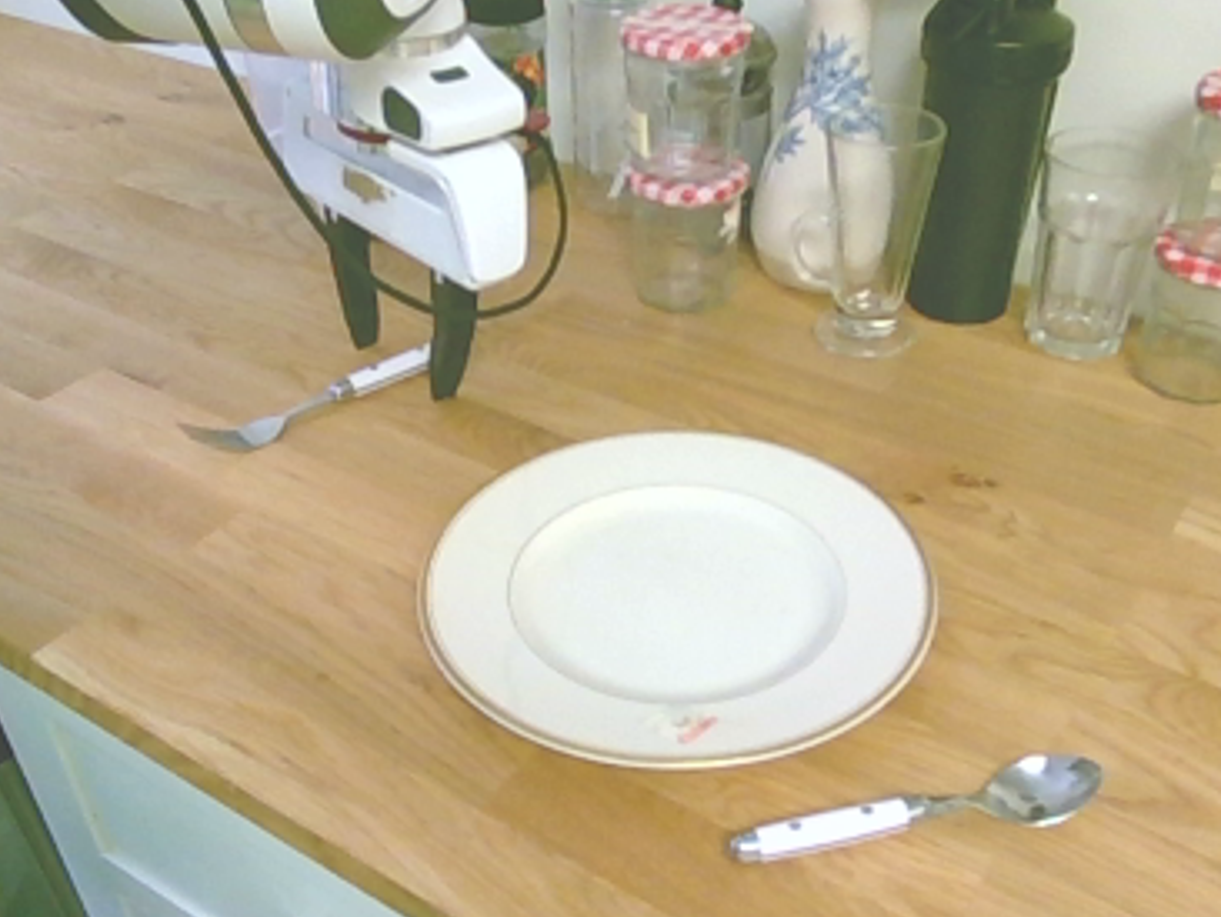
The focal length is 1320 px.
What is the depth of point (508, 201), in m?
0.712
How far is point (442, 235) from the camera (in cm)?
72.9
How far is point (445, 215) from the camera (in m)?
0.719
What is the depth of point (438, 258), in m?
0.740
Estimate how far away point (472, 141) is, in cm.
68.9
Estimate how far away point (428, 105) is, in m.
0.678
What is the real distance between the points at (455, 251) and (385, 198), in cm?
6.6
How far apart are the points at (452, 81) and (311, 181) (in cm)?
15.7
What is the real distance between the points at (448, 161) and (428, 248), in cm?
6.7
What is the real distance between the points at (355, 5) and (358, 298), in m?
0.274
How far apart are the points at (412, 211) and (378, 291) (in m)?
0.122
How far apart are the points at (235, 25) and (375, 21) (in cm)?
6.5
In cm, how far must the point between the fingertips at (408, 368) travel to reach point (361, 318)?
4.6
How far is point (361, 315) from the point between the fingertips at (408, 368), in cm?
4.7
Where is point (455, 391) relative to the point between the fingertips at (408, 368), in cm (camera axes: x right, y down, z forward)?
3.4, 1.8, -2.9
